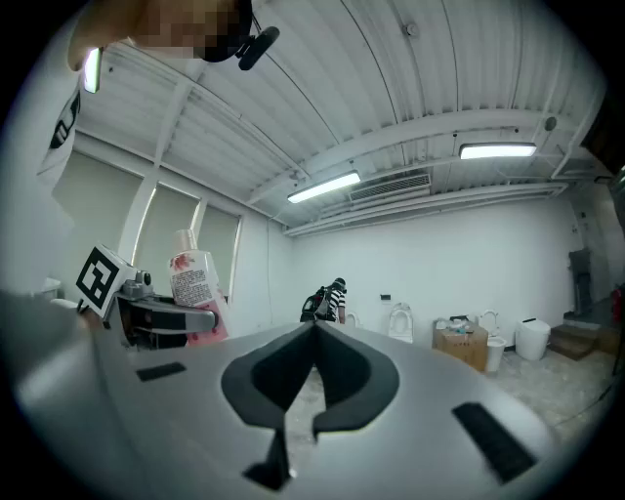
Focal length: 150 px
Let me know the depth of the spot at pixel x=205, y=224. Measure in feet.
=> about 7.7 feet
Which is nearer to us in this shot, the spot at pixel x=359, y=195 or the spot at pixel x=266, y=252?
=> the spot at pixel x=359, y=195
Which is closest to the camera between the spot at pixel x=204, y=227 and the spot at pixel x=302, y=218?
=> the spot at pixel x=204, y=227
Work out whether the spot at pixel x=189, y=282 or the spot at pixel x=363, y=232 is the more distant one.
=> the spot at pixel x=363, y=232
